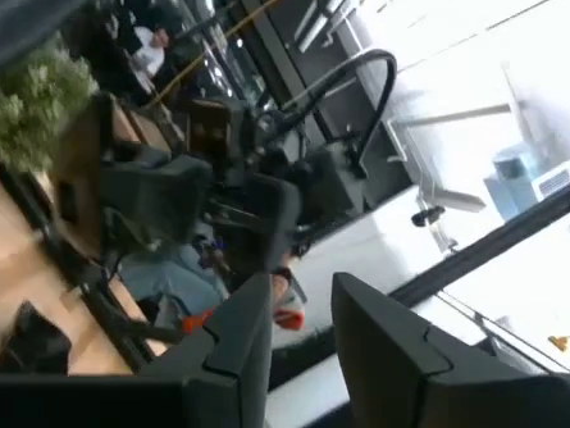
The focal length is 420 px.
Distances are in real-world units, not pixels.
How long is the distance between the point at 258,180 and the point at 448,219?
179.88 inches

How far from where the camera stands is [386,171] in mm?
4990

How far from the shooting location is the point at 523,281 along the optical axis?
361.5 centimetres

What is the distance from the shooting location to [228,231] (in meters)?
0.284

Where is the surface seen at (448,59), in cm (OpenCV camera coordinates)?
(131.6, -124.1, 340.4)

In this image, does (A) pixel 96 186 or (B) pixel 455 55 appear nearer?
(A) pixel 96 186

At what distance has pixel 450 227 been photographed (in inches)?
178.41

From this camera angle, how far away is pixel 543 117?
288.1 cm

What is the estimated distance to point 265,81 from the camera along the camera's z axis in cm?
461.1

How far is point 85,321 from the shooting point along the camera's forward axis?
25.68 inches

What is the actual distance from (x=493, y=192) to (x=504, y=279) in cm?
98.1

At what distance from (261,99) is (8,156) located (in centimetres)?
433.2

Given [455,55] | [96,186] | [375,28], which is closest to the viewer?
[96,186]

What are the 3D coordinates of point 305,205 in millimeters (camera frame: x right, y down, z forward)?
(16, -6, 325)

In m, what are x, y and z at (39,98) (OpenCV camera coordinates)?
(-0.295, -0.139, 0.483)

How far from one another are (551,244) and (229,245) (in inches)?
146.41

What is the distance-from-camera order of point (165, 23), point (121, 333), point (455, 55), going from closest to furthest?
point (121, 333)
point (455, 55)
point (165, 23)

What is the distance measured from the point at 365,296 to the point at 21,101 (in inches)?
20.61

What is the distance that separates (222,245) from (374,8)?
417.2 centimetres

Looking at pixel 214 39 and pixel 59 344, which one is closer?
pixel 59 344

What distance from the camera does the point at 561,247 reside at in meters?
3.251

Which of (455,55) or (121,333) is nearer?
(121,333)

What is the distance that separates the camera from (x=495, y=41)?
292.1cm
